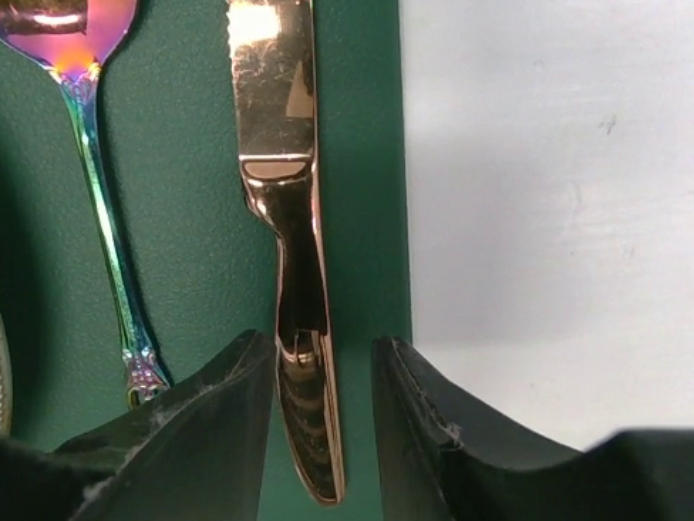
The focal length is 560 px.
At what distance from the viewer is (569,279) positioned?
0.164 metres

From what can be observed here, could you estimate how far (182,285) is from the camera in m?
0.156

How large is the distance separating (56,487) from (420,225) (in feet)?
0.411

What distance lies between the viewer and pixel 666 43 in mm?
141

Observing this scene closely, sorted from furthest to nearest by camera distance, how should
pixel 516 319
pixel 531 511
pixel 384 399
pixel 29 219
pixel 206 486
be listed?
pixel 516 319 → pixel 29 219 → pixel 384 399 → pixel 206 486 → pixel 531 511

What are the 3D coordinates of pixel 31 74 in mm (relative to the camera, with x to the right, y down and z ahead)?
(-76, -45, 133)

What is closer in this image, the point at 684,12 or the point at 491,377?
the point at 684,12

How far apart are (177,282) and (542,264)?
0.104 metres

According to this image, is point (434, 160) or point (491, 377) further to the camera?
point (491, 377)

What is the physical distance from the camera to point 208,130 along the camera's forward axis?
0.460 ft

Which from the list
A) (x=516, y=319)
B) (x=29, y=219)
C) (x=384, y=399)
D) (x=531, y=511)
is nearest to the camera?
(x=531, y=511)

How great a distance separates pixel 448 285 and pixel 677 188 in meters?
0.068

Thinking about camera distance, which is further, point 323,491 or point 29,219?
point 323,491

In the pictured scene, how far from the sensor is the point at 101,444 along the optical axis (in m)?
0.070

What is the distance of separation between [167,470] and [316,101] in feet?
0.332

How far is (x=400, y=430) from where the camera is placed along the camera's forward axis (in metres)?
0.094

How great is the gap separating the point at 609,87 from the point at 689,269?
0.200 ft

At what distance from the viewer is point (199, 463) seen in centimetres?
7.1

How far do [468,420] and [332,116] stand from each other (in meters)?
0.086

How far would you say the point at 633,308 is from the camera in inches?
6.65

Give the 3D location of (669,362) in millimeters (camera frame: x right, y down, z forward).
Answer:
(102, 32, 177)

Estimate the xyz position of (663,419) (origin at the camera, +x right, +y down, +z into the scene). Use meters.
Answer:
(0.105, 0.053, 0.186)

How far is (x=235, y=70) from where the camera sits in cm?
13.3
